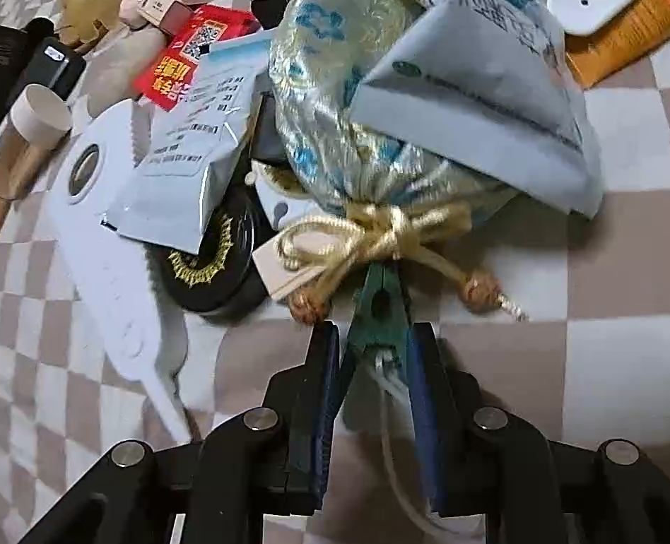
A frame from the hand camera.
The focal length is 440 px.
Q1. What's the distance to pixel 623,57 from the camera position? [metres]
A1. 0.114 m

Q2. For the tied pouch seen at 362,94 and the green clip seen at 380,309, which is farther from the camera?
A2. the green clip

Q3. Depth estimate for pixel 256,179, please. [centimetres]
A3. 15.1 cm

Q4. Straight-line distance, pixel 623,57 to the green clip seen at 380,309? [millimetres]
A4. 122 mm

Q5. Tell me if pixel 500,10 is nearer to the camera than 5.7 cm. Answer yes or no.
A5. no

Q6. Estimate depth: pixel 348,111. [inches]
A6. 3.6 in

